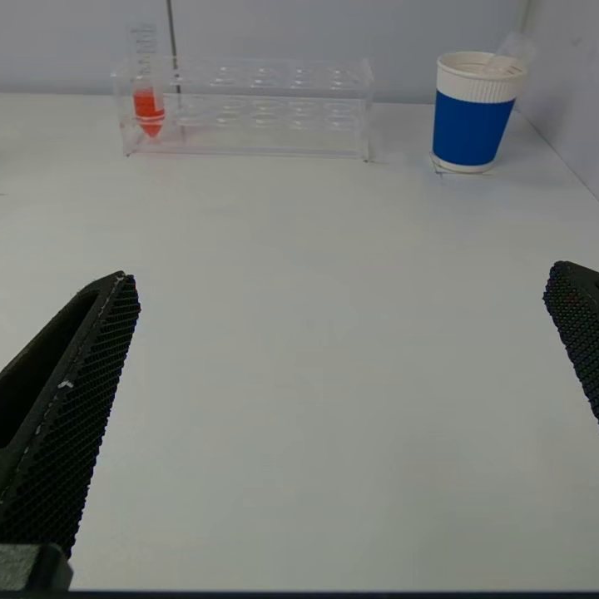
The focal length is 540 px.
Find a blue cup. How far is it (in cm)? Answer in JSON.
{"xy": [475, 92], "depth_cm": 45.3}
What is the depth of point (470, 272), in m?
0.38
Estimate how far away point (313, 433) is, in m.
0.27
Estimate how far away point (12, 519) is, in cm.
7.0
